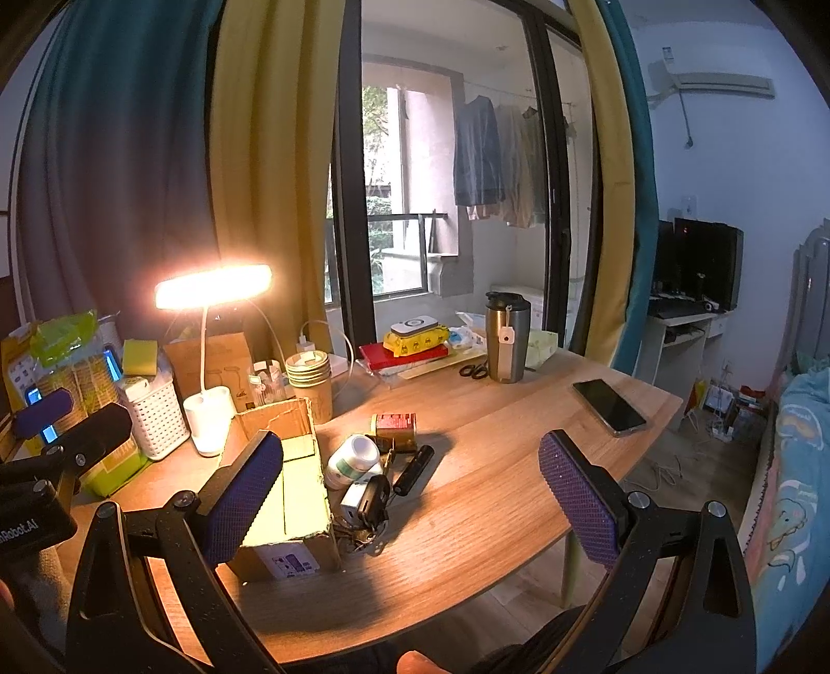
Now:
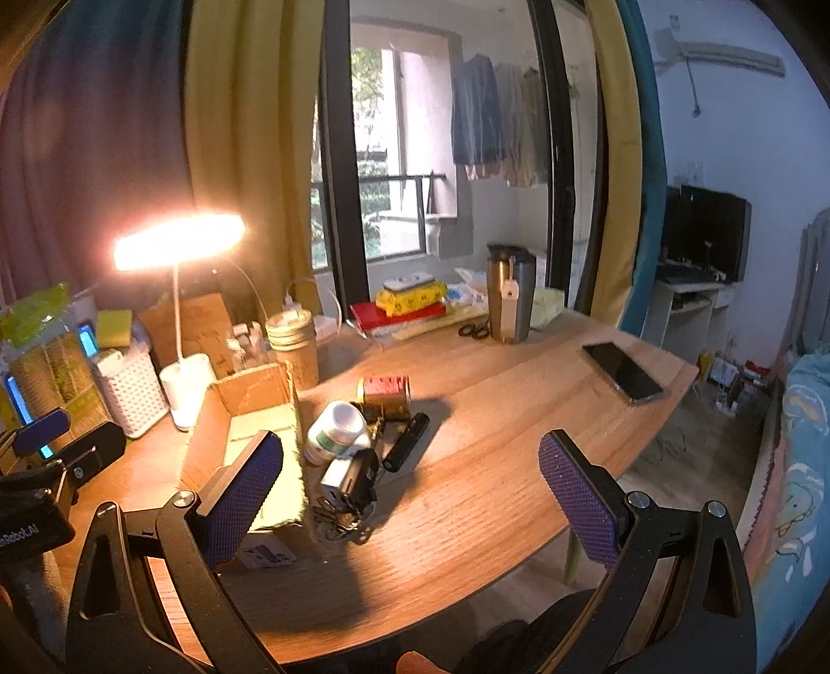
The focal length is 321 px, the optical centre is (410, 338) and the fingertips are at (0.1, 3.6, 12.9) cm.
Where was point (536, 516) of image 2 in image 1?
[527, 532]
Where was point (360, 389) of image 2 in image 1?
[373, 424]
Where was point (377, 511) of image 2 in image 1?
[389, 529]
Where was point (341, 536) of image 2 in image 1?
[357, 549]
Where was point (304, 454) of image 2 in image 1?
[324, 479]
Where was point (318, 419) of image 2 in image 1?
[338, 449]
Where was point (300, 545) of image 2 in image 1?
[324, 556]
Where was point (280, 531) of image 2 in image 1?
[309, 542]
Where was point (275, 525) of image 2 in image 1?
[305, 536]
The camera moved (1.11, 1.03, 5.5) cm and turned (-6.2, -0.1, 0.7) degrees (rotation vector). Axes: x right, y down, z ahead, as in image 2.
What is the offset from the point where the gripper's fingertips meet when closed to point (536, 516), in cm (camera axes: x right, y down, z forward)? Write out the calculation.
Same point in image 1: (527, 532)
Lens distortion: too large to triangulate
Depth ~ 25.3 cm
Right of the camera ~ 11.9 cm
Down from the camera ~ 16.8 cm
From the fingertips = (right, down, depth) - fingertips = (11.9, 16.8, 25.3) - (0.1, 3.6, 12.9) = (11.8, 13.2, 12.4) cm
Between the fingers? no
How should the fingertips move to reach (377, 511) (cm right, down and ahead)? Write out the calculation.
Same point in image 1: (389, 529)
Lens distortion: too large to triangulate
Depth ~ 27.9 cm
Right of the camera ~ -3.2 cm
Down from the camera ~ 16.9 cm
From the fingertips = (right, down, depth) - fingertips = (-3.2, 16.9, 27.9) - (0.1, 3.6, 12.9) = (-3.3, 13.3, 15.0) cm
Between the fingers? no
